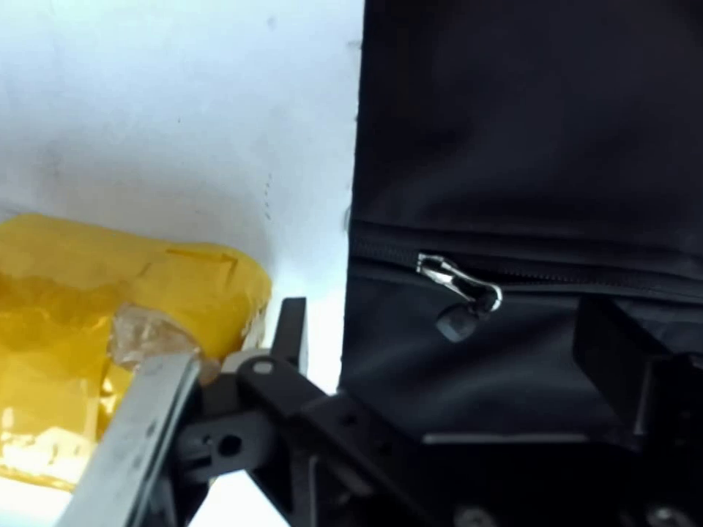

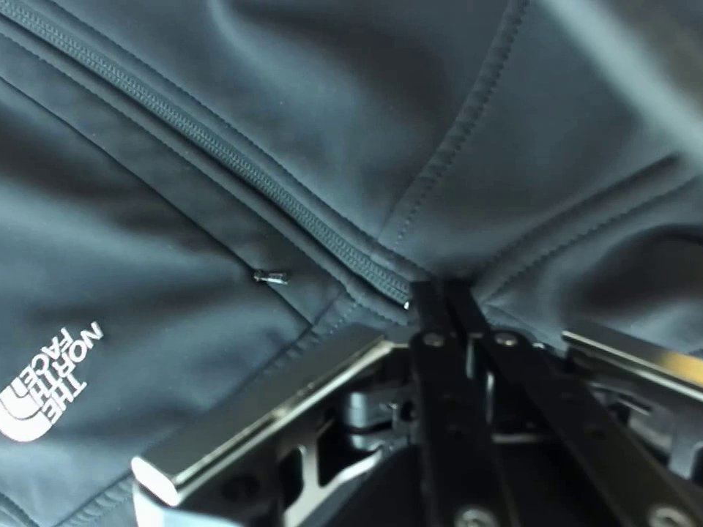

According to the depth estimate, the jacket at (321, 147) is 17.6 cm from the camera.
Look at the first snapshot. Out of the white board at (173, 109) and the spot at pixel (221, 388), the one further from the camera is the white board at (173, 109).
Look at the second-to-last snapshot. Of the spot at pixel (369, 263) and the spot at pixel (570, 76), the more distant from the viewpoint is the spot at pixel (369, 263).
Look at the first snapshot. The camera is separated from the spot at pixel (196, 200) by 17.6 cm.
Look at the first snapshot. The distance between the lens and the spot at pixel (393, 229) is 17.5 cm.
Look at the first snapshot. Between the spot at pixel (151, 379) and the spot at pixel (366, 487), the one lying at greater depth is the spot at pixel (151, 379).
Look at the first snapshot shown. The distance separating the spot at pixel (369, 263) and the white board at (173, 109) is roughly 7.9 cm.
